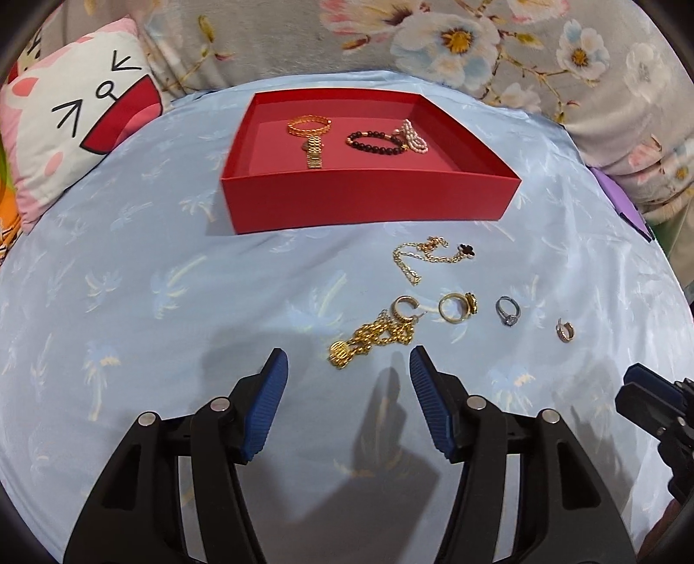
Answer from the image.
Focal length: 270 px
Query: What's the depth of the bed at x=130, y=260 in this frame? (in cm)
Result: 16.3 centimetres.
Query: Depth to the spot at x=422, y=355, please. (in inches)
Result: 4.2 inches.
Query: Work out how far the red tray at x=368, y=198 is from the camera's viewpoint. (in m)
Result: 0.183 metres.
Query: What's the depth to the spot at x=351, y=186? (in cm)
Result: 17.2 centimetres.
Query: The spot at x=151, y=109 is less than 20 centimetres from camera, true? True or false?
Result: False.
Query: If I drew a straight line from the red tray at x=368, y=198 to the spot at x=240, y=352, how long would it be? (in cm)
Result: 13.2 centimetres.
